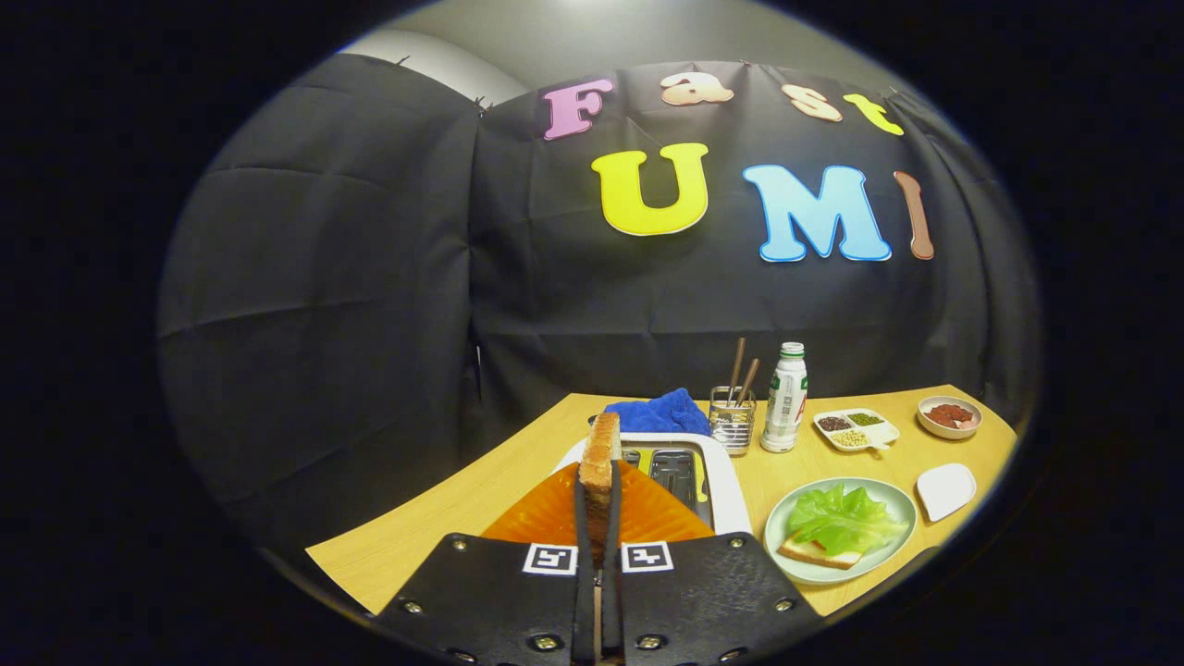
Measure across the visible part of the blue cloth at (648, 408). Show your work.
Physical size ≈ 16.9 cm
Edge pixels: (606, 407), (702, 411)
Size in the image = sqrt((702 - 606)^2 + (411 - 407)^2) = 96 px
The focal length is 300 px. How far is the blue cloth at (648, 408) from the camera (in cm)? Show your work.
Depth = focal length * physical size / size in the image = 300 * 16.9 / 96 = 52.8 cm
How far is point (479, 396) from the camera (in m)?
1.02
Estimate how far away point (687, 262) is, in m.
0.69
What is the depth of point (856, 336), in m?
0.55
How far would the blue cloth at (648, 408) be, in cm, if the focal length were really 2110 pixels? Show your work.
Depth = focal length * physical size / size in the image = 2110 * 16.9 / 96 = 371.4 cm
